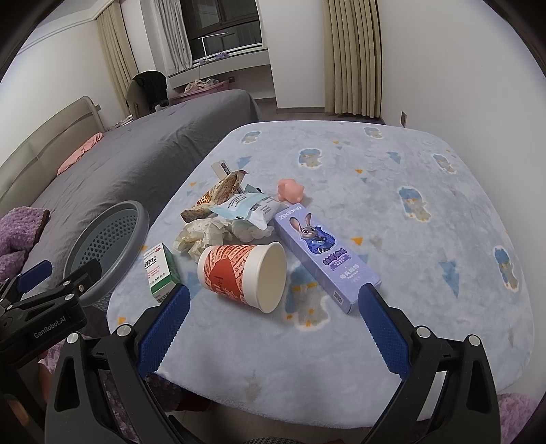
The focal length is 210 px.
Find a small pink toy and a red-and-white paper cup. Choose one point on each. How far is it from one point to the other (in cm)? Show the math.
Small pink toy: pixel (290, 190), depth ≈ 31.8 cm
Red-and-white paper cup: pixel (242, 273), depth ≈ 18.7 cm
Gap in the image plane ≈ 11.6 cm
Depth gap = 31.8 - 18.7 = 13.1 cm
Distance = sqrt(gap in the image plane^2 + depth gap^2) = sqrt(11.6^2 + 13.1^2) = 17.5 cm
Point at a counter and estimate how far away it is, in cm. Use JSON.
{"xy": [427, 212], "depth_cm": 28.1}
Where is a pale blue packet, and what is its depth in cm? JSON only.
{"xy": [246, 208], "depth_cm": 25.1}
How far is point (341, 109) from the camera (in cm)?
167.1
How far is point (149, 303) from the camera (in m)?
0.243
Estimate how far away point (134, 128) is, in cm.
106.5
